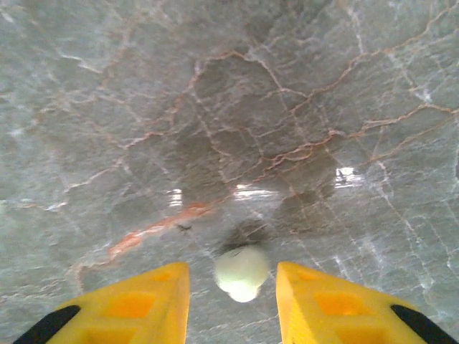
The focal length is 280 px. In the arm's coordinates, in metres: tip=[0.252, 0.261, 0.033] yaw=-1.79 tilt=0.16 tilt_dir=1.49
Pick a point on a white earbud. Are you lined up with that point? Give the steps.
White earbud: pixel (242, 272)
Where the gripper would land: (237, 255)
Gap right in the picture ≈ 0.002 m
Gap up in the picture ≈ -0.005 m
Picture right, in the arm's axes = (cos(yaw), sin(yaw)) = (cos(-1.79), sin(-1.79)) = (-0.217, -0.976)
Picture up, in the arm's axes = (-sin(yaw), cos(yaw)) = (0.976, -0.217)
Move = gap right · picture right + gap up · picture up = 0.002 · (-0.217, -0.976) + (-0.005) · (0.976, -0.217) = (-0.005, -0.001) m
New position = tip + move = (0.252, 0.261) + (-0.005, -0.001) = (0.247, 0.260) m
Distance to move = √((-0.005)² + (-0.001)²) = 0.005 m
Lined up (within 0.02 m)? 0.005 < 0.02, so yes
